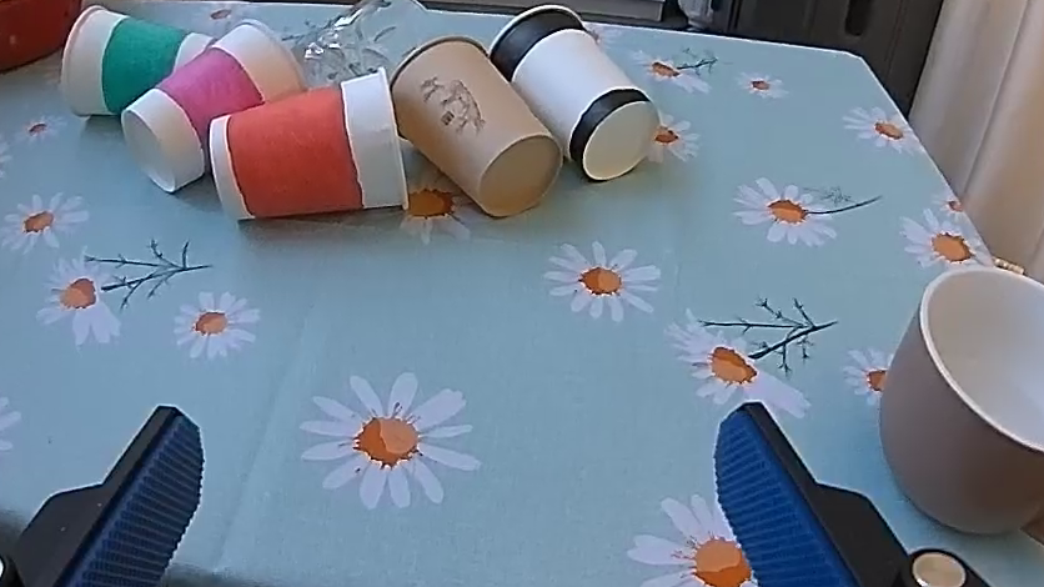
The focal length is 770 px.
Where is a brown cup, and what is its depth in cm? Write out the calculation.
Location: (465, 119)
Edges: (413, 53), (532, 205)
Span in the image = √((532 − 413)² + (205 − 53)²) = 193 px
Real span ≈ 10.4 cm
Distance = focal length × real span ÷ span in the image = 770 × 10.4 ÷ 193 = 41.5 cm
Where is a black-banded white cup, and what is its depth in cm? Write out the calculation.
Location: (556, 63)
Edges: (514, 18), (637, 162)
Span in the image = √((637 − 514)² + (162 − 18)²) = 189 px
Real span ≈ 11.0 cm
Distance = focal length × real span ÷ span in the image = 770 × 11.0 ÷ 189 = 44.8 cm
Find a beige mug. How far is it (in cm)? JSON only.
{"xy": [1007, 395], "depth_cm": 26.0}
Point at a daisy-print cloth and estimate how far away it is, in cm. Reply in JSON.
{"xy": [458, 547], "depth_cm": 24.6}
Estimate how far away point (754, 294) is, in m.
0.351
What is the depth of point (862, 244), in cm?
38.3
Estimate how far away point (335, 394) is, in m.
0.302
